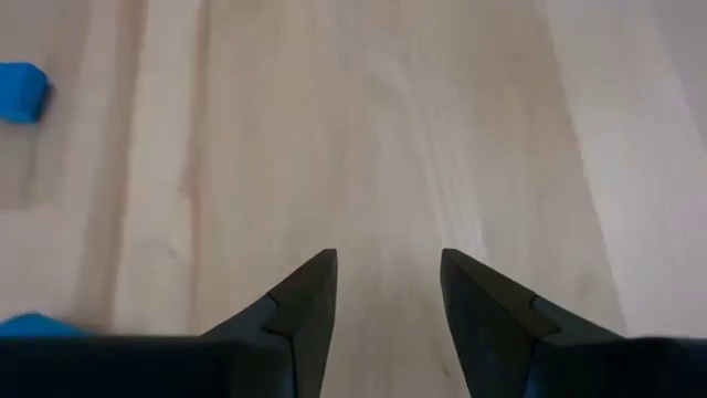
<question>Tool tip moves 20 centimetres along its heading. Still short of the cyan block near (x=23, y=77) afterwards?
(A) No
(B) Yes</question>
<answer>A</answer>
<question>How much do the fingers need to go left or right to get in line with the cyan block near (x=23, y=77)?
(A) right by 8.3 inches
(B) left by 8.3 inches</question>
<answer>B</answer>
